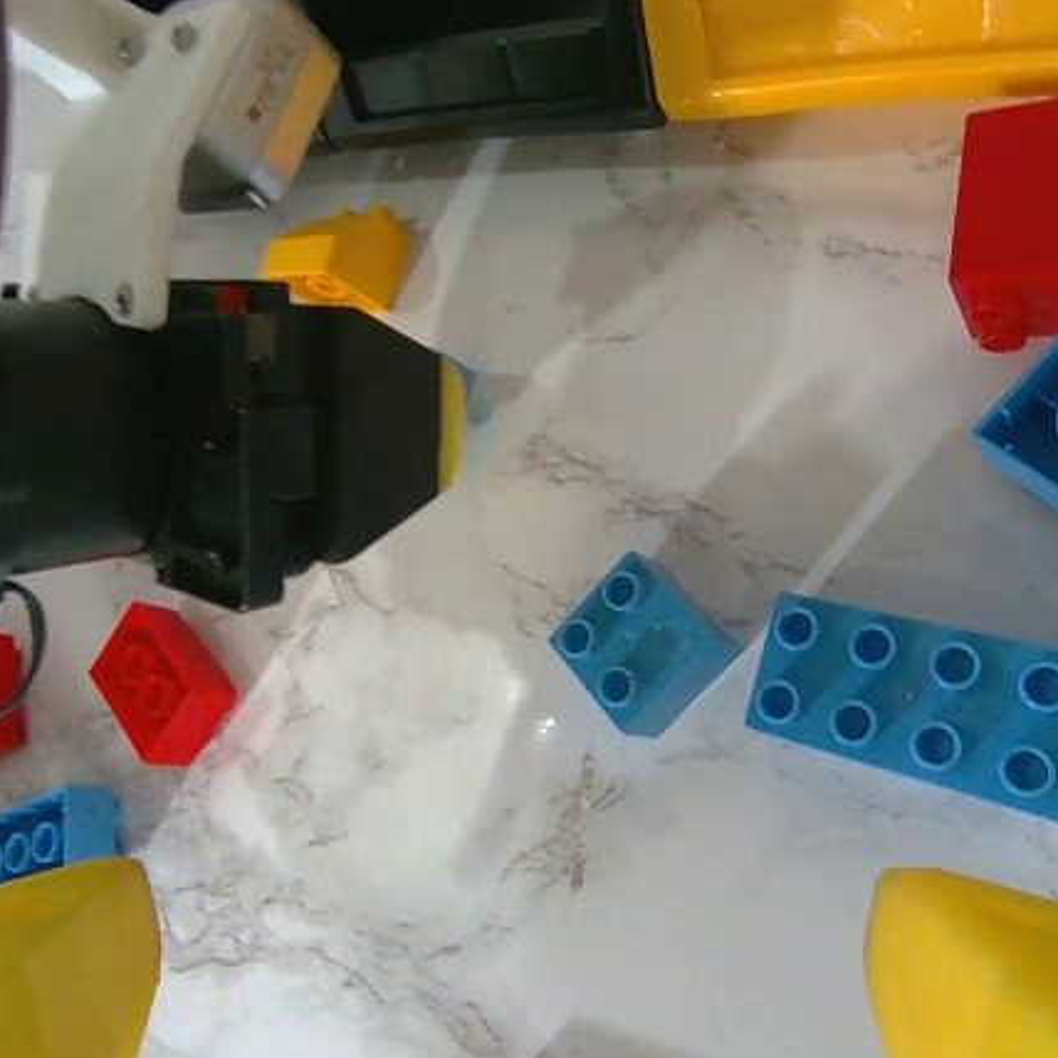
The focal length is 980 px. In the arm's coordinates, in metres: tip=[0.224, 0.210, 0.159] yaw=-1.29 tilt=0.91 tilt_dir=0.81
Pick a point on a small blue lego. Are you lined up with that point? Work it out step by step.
Small blue lego: at (641, 639)
Going straight down, the gripper lands at: (882, 887)
Offset right in the picture ≈ -0.043 m
Offset up in the picture ≈ 0.055 m
Picture right, in the arm's axes = (cos(yaw), sin(yaw)) = (cos(-1.29), sin(-1.29)) = (0.277, -0.961)
Picture up, in the arm's axes = (-sin(yaw), cos(yaw)) = (0.961, 0.277)
Move = offset right × picture right + offset up × picture up = -0.043 × (0.277, -0.961) + 0.055 × (0.961, 0.277) = (0.041, 0.057) m
Target = tip + move = (0.224, 0.210) + (0.041, 0.057) = (0.265, 0.267) m
Length of the move = √(0.041² + 0.057²) = 0.070 m
Lined up (within 0.02 m)? 0.070 ≥ 0.02, so no
